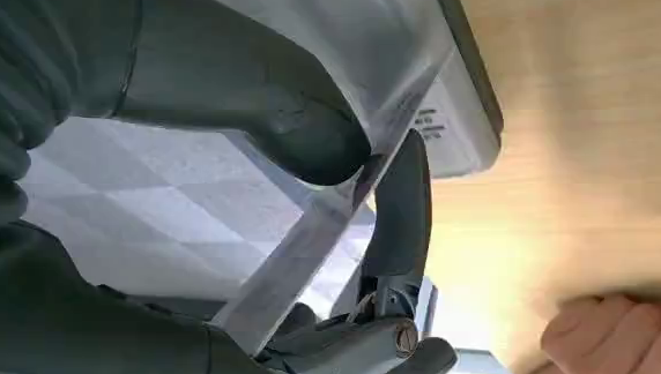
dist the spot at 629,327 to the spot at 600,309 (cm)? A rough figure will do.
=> Best guess: 2 cm.
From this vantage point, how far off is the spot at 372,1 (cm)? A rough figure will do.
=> Roughly 13 cm from the viewpoint.
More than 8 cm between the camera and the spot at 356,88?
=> yep
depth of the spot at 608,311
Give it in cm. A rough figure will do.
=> The spot at 608,311 sits about 30 cm away.
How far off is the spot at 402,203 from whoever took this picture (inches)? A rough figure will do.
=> Maybe 6 in.
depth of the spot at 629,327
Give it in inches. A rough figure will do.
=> It's roughly 11 in from the lens.
